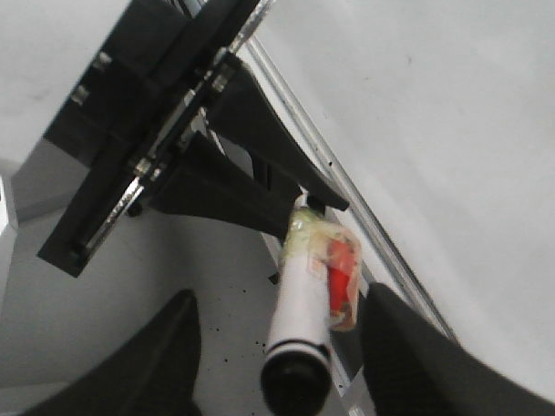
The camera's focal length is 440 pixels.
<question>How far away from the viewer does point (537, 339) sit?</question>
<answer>That's 20 centimetres.</answer>
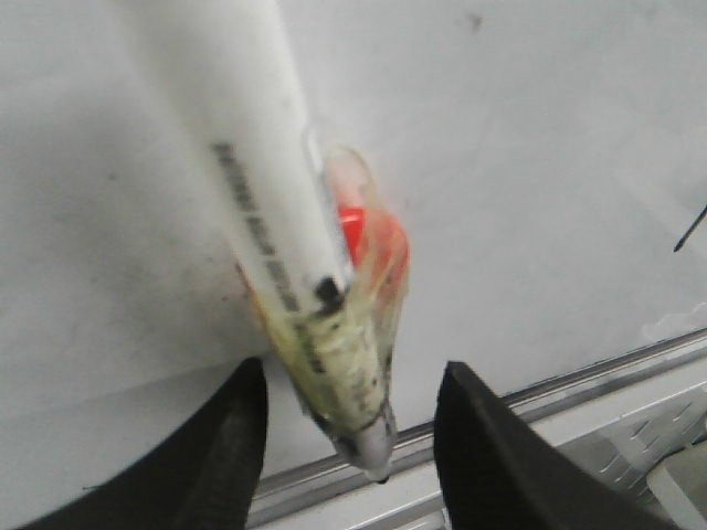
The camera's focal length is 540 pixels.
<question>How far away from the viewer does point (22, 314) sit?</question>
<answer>That's 9 centimetres.</answer>
